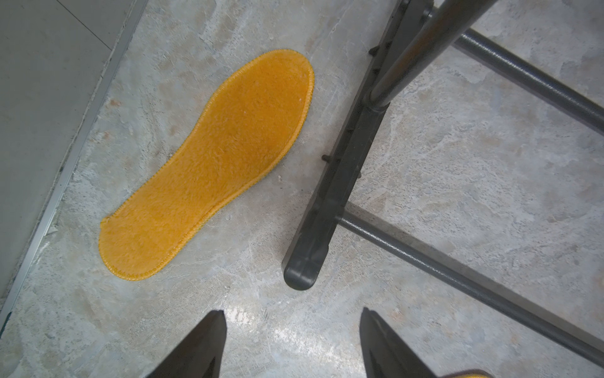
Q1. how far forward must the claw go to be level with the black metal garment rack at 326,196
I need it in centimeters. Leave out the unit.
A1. 9.1

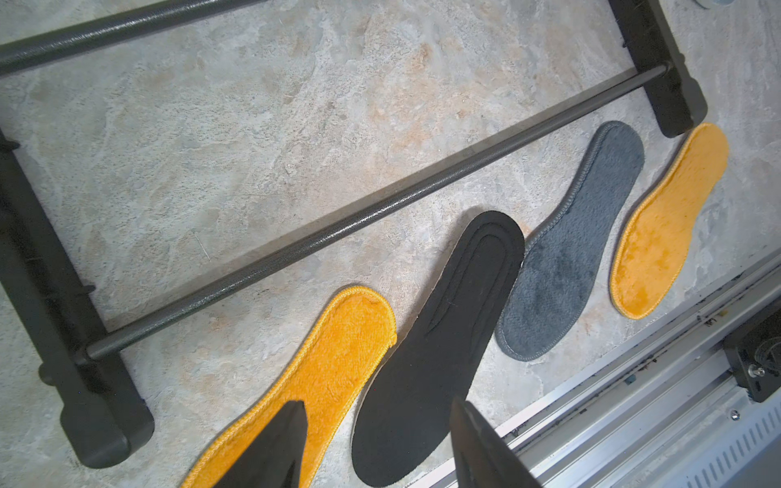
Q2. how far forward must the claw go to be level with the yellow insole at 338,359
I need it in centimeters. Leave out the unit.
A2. 9.4

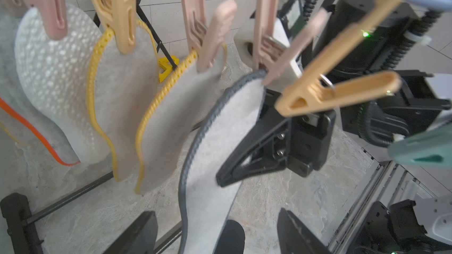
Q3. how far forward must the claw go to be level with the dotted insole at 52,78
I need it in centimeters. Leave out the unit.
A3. 6.7

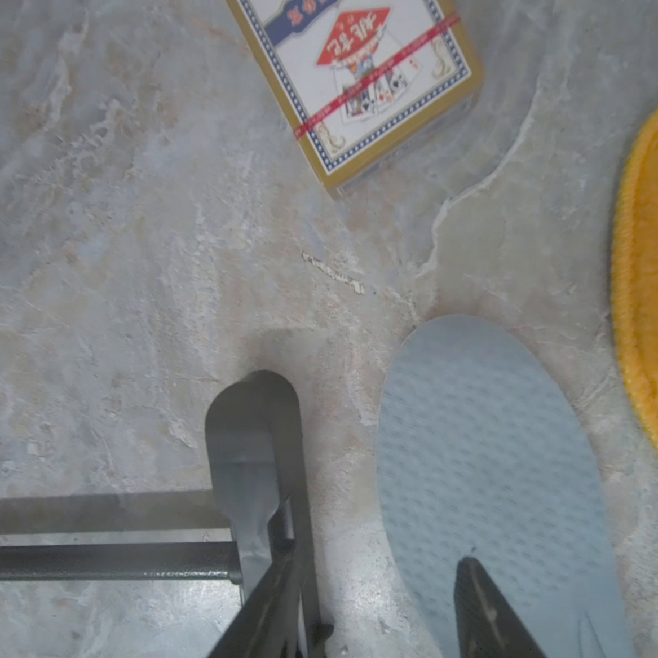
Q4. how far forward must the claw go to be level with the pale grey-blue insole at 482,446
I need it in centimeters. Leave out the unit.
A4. 6.3

